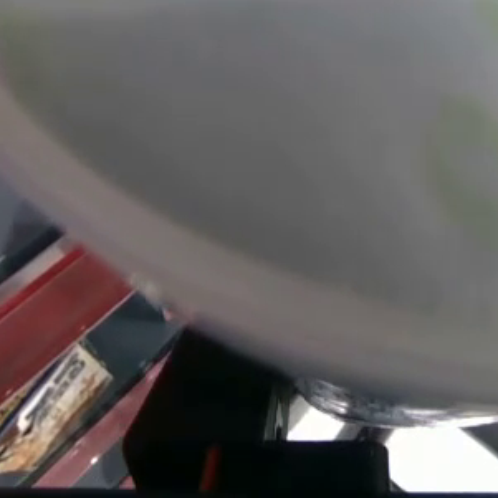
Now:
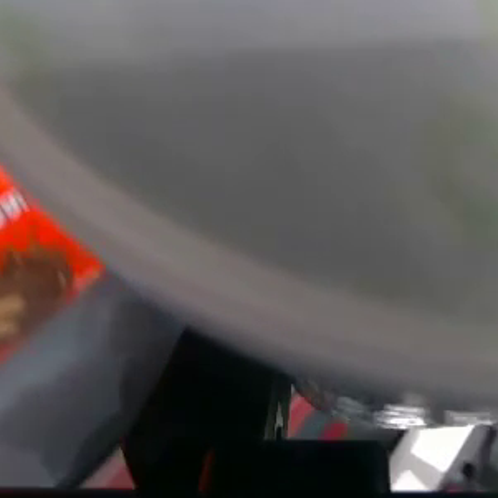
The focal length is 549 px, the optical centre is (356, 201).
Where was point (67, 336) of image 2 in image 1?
out of view
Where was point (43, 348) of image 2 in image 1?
out of view
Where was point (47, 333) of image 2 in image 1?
out of view
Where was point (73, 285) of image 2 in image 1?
out of view
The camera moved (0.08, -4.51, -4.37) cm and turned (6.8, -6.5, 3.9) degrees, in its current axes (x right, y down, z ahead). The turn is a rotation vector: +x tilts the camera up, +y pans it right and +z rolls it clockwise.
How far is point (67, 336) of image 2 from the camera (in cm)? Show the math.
Same point in image 1: out of view, so can't triangulate
Estimated depth ≈ 25.8 cm
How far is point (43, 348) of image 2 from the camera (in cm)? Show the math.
Same point in image 1: out of view, so can't triangulate
Estimated depth ≈ 25.3 cm
